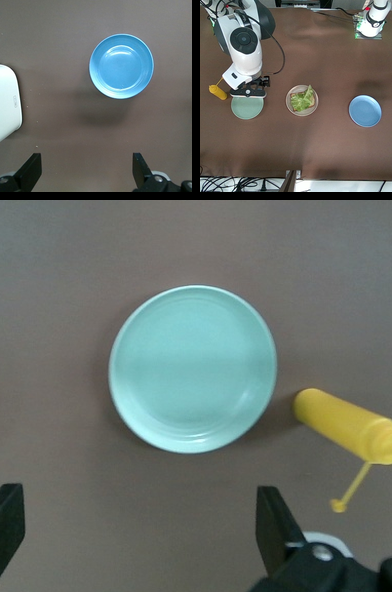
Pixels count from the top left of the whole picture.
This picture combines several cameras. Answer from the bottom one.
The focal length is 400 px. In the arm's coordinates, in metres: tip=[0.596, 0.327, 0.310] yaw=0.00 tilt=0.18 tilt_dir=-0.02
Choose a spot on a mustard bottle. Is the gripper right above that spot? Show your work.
Mustard bottle: at (348, 423)
Spot straight below the gripper: (113, 375)
Error right in the image ≈ 0.242 m
Error up in the image ≈ -0.052 m
Image right, in the arm's axes = (cos(yaw), sin(yaw)) = (cos(0.00), sin(0.00)) = (1.000, 0.000)
Image up, in the arm's axes = (-sin(yaw), cos(yaw)) = (0.000, 1.000)
Move = error right × image right + error up × image up = 0.242 × (1.000, 0.000) + (-0.052) × (0.000, 1.000) = (0.242, -0.052) m
Target = tip + move = (0.596, 0.327) + (0.242, -0.052) = (0.838, 0.275) m
Length of the move = √(0.242² + (-0.052)²) = 0.248 m
Lined up (within 0.02 m)? 0.248 ≥ 0.02, so no
